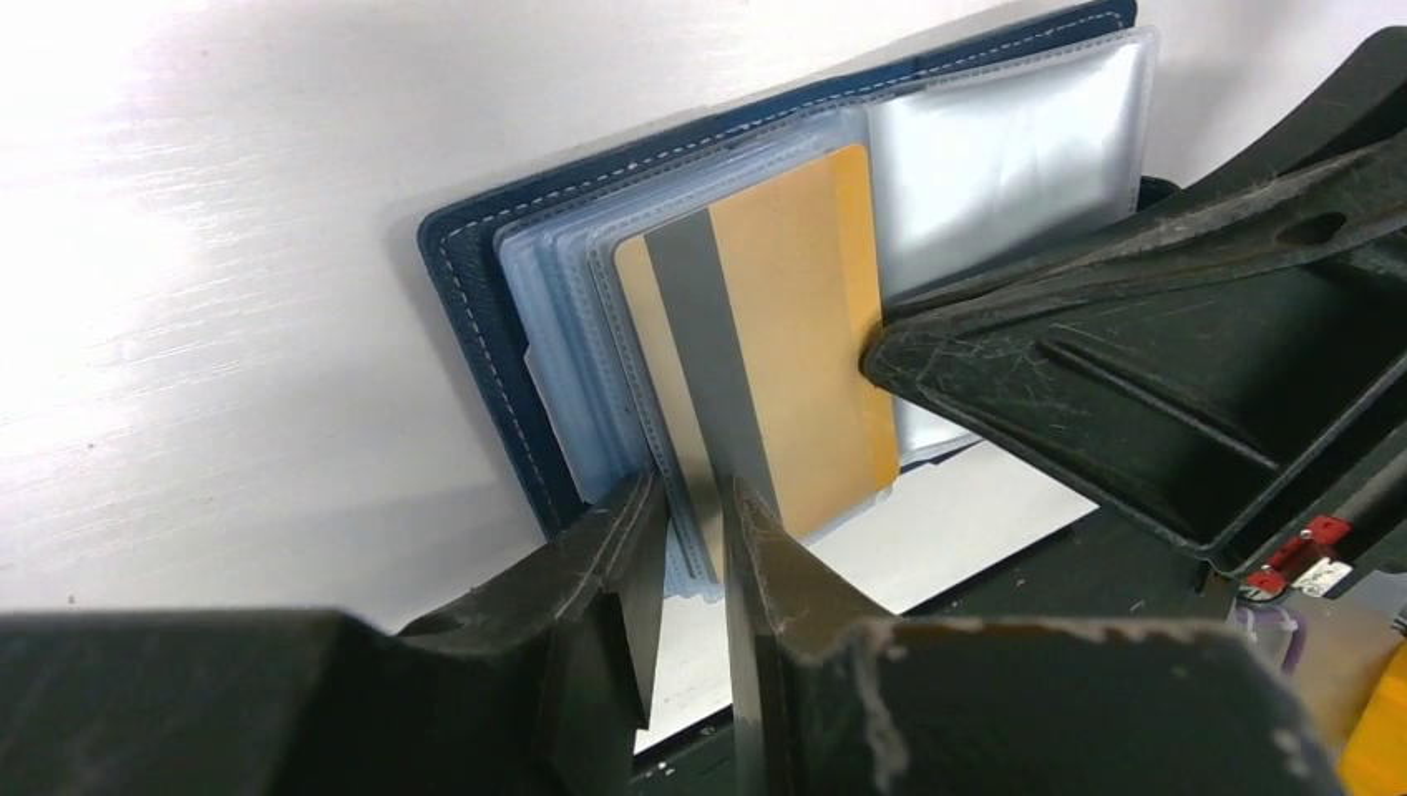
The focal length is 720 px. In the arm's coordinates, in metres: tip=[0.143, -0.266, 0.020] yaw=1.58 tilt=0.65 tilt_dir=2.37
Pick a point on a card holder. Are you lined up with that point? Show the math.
Card holder: pixel (462, 231)
Where the gripper would land if lowered vertically: (685, 480)
Offset right in the image ≈ -0.037 m
Offset up in the image ≈ 0.054 m
Image right, in the arm's axes = (cos(yaw), sin(yaw)) = (cos(1.58), sin(1.58)) = (-0.009, 1.000)
Image up, in the arm's axes = (-sin(yaw), cos(yaw)) = (-1.000, -0.009)
Move = offset right * image right + offset up * image up = -0.037 * (-0.009, 1.000) + 0.054 * (-1.000, -0.009) = (-0.054, -0.037) m
New position = tip + move = (0.143, -0.266) + (-0.054, -0.037) = (0.089, -0.303) m
Distance to move = sqrt((-0.054)^2 + (-0.037)^2) = 0.065 m
Lined up (within 0.02 m)? 0.065 >= 0.02, so no
